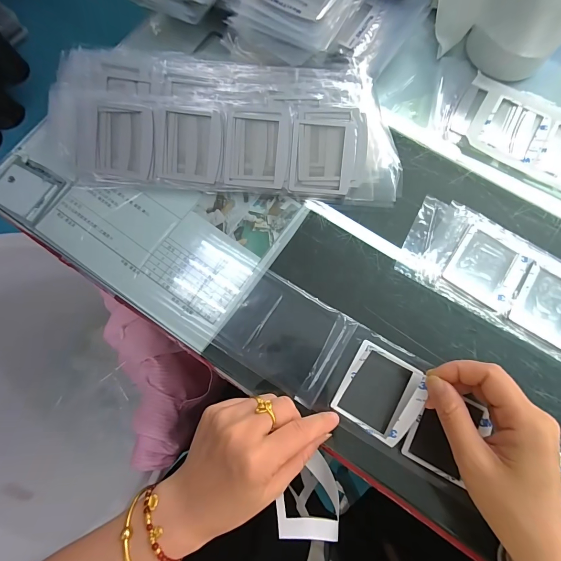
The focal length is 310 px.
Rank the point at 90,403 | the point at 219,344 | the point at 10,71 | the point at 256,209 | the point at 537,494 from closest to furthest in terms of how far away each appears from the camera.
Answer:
1. the point at 537,494
2. the point at 219,344
3. the point at 256,209
4. the point at 90,403
5. the point at 10,71

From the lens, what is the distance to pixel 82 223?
31.1 cm

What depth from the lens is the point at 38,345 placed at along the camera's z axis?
729mm

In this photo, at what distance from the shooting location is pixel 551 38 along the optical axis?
297 mm

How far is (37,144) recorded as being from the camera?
332mm

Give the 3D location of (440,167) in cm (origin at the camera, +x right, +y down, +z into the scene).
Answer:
(16.6, -11.7, 32.2)

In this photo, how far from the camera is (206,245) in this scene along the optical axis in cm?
30.5

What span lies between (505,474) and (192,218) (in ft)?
1.040

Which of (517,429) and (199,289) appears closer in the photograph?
(517,429)

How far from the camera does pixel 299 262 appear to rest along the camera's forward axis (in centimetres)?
30.4

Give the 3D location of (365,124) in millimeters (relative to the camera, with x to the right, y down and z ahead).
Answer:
(82, -151, 300)

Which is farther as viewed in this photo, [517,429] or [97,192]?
[97,192]

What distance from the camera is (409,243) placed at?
0.302 meters

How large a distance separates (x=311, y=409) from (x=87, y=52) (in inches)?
16.28

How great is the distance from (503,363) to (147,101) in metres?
0.417

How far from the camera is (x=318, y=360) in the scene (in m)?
0.278

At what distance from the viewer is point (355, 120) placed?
29.9cm

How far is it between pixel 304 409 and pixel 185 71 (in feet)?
1.131

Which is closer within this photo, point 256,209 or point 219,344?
point 219,344

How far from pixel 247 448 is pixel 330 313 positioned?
0.439ft

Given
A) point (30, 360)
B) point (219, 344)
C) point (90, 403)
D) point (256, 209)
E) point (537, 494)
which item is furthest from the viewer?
point (90, 403)

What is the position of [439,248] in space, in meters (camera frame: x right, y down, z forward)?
(0.153, -0.031, 0.299)

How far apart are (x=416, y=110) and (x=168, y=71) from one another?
0.868 ft
